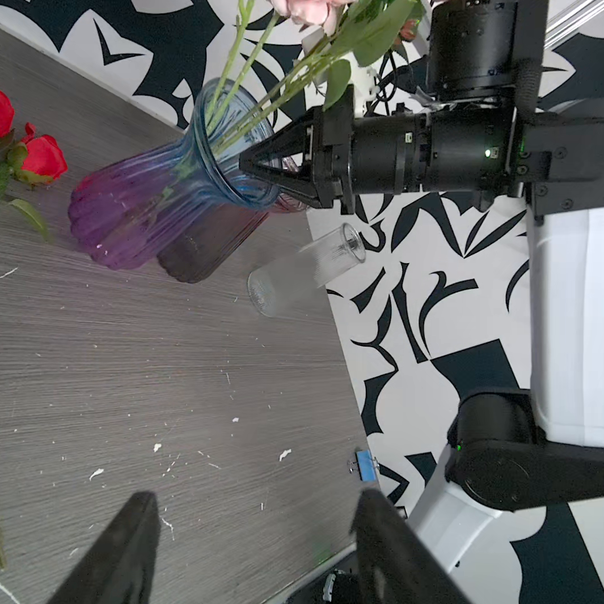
From the fingertips, how would one move along the gripper's axes to arrive at the red rose @ (37,159)? No need to be exact. Reply in plain English. Shift 9 in left, 1 in up and 15 in forward.
Do I correct left or right to get aligned with the vase @ (135,204)? Reply in plain English. Pretty sure it's left.
